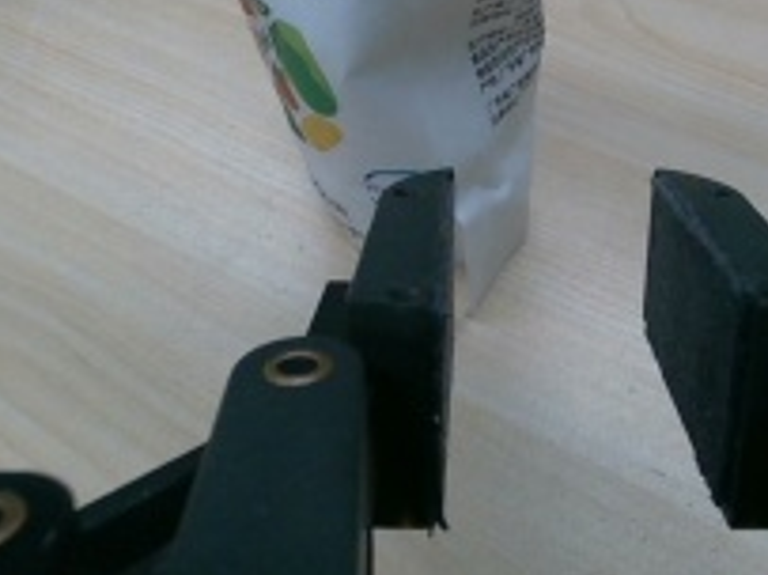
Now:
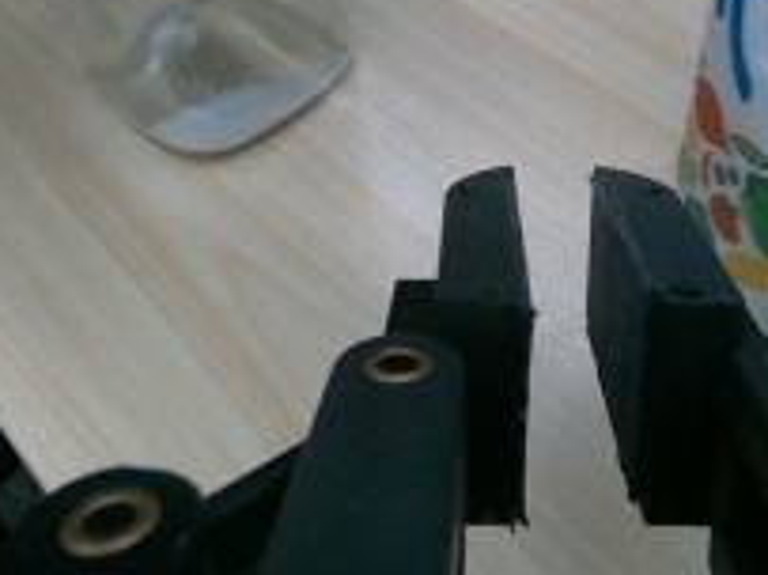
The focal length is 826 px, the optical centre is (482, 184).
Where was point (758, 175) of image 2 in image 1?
[269, 25]
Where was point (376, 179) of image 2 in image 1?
[22, 157]
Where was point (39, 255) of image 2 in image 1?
out of view
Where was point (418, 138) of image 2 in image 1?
[69, 110]
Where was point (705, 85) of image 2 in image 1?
out of view
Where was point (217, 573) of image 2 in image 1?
on the gripper
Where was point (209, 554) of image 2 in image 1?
on the gripper
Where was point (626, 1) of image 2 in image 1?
out of view
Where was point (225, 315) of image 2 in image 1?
out of view
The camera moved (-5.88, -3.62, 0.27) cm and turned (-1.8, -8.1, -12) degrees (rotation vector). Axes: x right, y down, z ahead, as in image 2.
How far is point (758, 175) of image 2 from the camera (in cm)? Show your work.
Match in image 1: (269, 25)
Lens distortion: small
With the camera's turn undone = (269, 25) rotated by (1.8, 8.1, 12) degrees = (427, -26)
Disparity in x = 427 - 758 = -331 px
Pixels from centre = 427 - 482 = -55 px
Depth = (focal length * move right - pixels from centre * move ahead) / disparity = (826 * (-5.88) - (-55) * 0.27) / (-331) = (-4856.88 - (-14.85)) / (-331) = -4842.03 / (-331) = 14.6 cm
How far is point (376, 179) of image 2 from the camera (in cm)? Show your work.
Match in image 1: (22, 157)
Lens distortion: small
With the camera's turn undone = (22, 157) rotated by (1.8, 8.1, 12) degrees = (180, 56)
Disparity in x = 180 - 376 = -196 px
Pixels from centre = 180 - 482 = -302 px
Depth = (focal length * move right - pixels from centre * move ahead) / disparity = (826 * (-5.88) - (-302) * 0.27) / (-196) = (-4856.88 - (-81.54)) / (-196) = -4775.34 / (-196) = 24.4 cm
